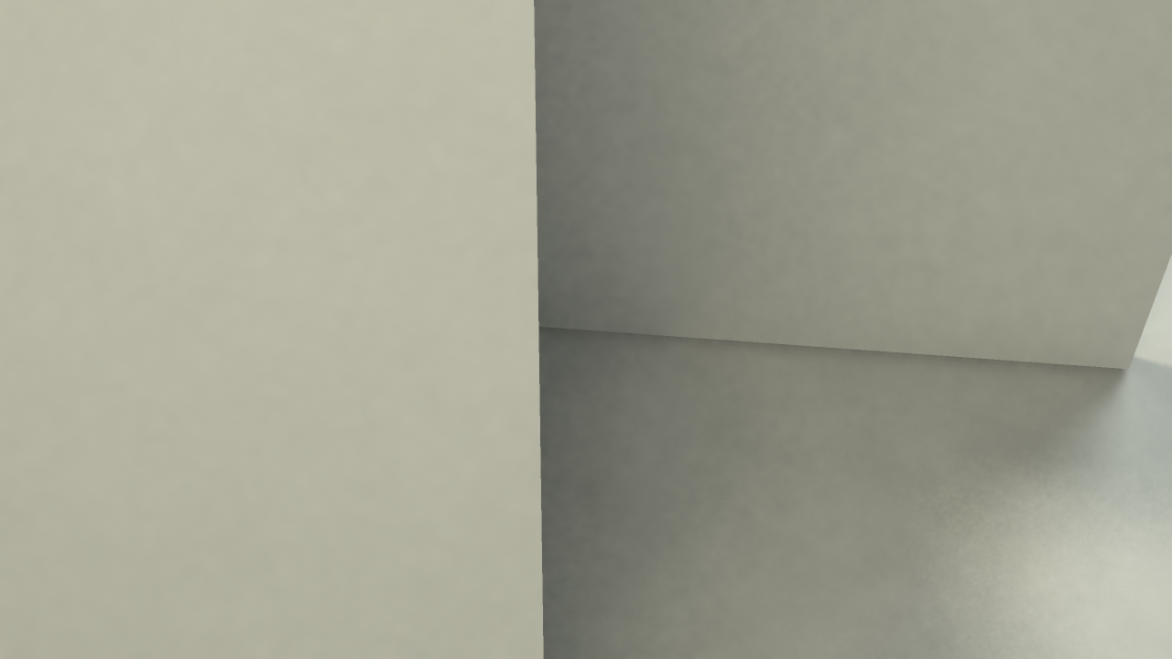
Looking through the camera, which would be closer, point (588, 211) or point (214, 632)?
point (214, 632)

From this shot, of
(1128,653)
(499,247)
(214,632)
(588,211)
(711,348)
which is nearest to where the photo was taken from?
(499,247)

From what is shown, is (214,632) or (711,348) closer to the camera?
(214,632)

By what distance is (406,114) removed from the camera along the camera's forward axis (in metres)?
0.366

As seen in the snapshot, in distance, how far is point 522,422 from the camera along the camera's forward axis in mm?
444

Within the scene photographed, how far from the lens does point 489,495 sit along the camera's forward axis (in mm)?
467

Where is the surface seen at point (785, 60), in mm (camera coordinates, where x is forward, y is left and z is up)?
(756, -92, 124)

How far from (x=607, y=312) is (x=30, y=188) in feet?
1.736

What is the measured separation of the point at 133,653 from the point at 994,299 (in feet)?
1.651

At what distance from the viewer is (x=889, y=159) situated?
2.600 feet

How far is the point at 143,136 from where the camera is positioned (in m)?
0.367

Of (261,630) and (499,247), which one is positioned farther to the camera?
(261,630)

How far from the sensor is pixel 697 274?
33.84 inches

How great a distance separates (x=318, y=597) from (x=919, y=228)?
42.9 cm

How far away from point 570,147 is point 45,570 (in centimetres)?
39.0

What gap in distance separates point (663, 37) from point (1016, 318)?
25.4cm

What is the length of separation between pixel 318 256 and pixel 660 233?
45.8 cm

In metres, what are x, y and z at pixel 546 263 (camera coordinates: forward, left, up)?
(0.864, 0.021, 0.035)

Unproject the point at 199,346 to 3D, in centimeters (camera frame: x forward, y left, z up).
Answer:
(41.7, 9.8, -0.4)

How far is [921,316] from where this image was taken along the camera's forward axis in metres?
0.867

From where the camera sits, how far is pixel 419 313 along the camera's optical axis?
1.352 ft

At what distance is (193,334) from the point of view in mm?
414

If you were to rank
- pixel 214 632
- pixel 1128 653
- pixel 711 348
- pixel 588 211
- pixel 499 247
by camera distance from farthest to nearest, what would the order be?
pixel 711 348 → pixel 588 211 → pixel 1128 653 → pixel 214 632 → pixel 499 247
